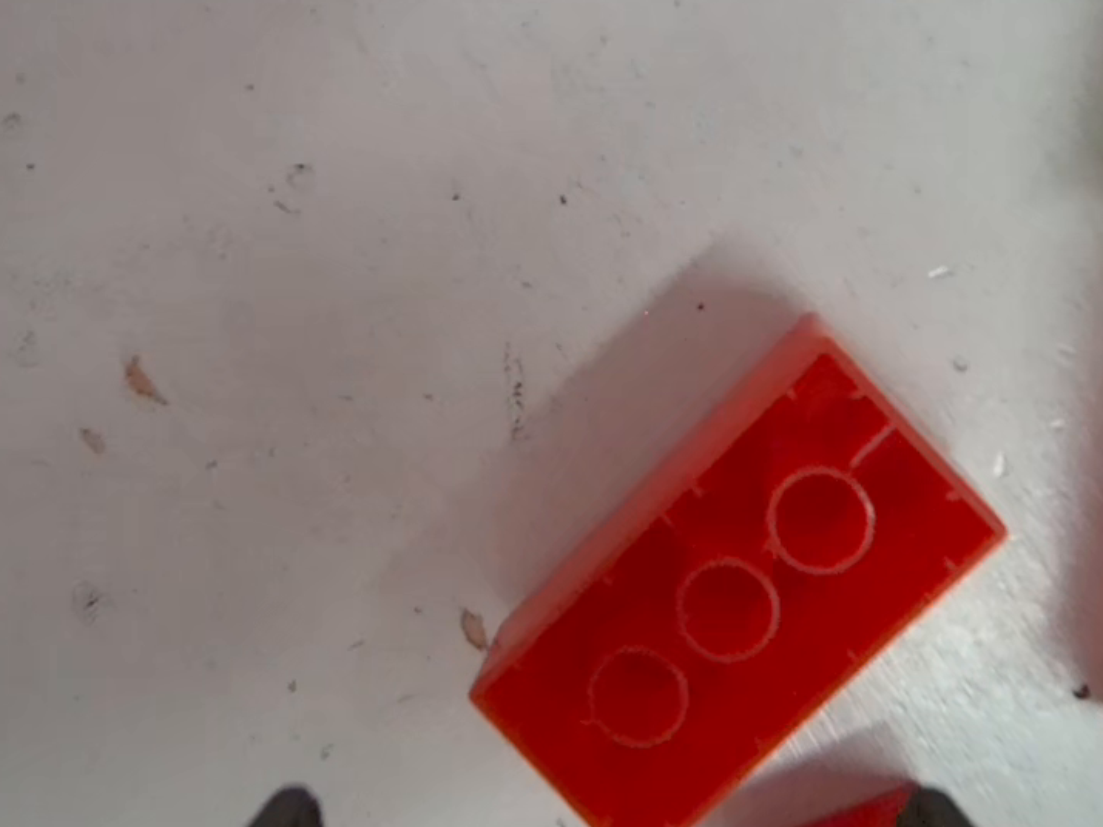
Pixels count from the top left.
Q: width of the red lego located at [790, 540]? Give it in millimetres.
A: 35 millimeters
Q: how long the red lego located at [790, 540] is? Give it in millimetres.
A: 64 millimeters
